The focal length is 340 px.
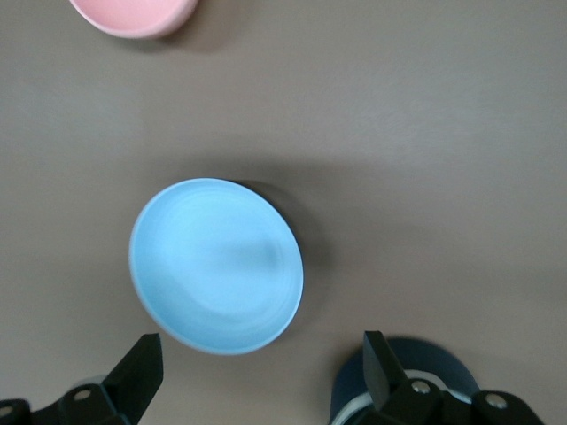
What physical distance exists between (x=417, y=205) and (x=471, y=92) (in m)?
0.11

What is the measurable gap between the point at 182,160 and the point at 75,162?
13.5cm

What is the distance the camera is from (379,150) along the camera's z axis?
333 millimetres

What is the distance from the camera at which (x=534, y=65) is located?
0.967ft

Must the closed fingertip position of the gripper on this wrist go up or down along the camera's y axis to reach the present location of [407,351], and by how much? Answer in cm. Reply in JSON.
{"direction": "down", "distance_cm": 8.0}

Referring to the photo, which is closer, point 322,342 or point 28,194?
point 322,342

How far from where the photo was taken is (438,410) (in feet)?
0.31

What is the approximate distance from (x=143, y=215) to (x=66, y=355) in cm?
25.3

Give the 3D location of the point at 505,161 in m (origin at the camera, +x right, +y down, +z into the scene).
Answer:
(0.202, -0.048, 0.313)

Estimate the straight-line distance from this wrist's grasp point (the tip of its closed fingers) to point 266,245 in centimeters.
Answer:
20.9

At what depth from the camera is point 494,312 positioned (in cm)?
34.0

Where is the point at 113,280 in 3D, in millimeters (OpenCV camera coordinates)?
(-212, 82, 420)

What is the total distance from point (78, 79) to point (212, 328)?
1.047 feet

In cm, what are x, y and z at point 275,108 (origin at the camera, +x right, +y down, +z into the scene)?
(-1.1, -10.6, 34.5)

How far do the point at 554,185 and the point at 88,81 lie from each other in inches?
19.06

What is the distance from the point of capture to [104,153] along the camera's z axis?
390 mm

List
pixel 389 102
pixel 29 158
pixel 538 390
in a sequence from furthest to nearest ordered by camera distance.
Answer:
pixel 29 158
pixel 538 390
pixel 389 102

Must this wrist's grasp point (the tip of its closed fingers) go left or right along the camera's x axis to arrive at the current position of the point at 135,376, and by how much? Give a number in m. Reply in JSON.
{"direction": "left", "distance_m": 0.043}

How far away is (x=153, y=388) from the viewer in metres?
0.14

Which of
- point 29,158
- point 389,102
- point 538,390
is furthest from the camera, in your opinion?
point 29,158

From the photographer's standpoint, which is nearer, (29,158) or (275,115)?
(275,115)

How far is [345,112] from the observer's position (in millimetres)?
332

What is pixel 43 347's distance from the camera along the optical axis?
18.08 inches

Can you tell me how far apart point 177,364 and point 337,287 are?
0.23 metres

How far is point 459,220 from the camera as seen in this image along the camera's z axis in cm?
33.1

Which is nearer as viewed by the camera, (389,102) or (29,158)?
(389,102)

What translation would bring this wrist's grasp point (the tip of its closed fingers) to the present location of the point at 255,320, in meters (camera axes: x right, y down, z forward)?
(-0.023, 0.060, 0.221)
